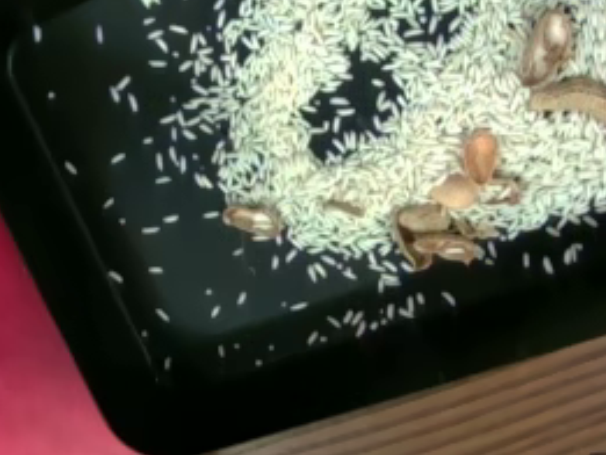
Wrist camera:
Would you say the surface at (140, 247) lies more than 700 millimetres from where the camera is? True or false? False
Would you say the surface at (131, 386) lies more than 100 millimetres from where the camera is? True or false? True
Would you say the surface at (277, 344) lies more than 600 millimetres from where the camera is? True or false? False
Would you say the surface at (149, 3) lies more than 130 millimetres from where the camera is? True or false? True
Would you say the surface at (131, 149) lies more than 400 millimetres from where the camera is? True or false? False
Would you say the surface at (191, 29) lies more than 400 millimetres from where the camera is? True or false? False
